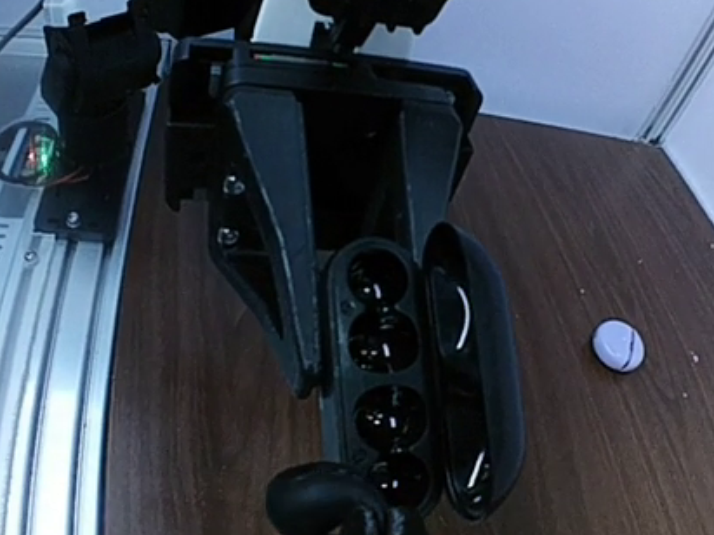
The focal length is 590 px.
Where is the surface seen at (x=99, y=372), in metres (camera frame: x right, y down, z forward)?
(-0.174, 0.073, 0.371)

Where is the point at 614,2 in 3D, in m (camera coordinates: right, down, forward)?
(0.338, -0.343, 0.666)

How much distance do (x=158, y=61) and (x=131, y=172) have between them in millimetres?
115

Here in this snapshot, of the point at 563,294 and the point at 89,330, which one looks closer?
the point at 89,330

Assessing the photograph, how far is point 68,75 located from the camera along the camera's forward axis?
380mm

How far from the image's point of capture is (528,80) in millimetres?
750

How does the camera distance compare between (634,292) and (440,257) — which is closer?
(440,257)

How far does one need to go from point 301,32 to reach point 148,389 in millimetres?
284

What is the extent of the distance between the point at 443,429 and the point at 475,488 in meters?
0.015

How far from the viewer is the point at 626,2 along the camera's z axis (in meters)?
0.667

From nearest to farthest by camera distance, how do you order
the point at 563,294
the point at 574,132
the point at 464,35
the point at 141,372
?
the point at 141,372
the point at 563,294
the point at 464,35
the point at 574,132

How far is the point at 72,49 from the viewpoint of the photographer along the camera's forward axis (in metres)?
0.363

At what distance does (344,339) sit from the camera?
0.422 feet

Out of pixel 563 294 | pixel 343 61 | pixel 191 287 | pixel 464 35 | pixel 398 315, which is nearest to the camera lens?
pixel 398 315

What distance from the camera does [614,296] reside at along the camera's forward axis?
1.800ft

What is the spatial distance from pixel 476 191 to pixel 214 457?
37.9cm

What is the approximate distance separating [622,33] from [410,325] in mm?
747

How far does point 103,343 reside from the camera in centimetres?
38.5

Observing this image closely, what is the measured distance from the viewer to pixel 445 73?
0.188 m

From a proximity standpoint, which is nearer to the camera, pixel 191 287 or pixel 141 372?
pixel 141 372

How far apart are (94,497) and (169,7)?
281mm

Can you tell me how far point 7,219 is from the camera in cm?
42.3

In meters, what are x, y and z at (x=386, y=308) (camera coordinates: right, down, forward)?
(0.007, 0.009, 0.134)
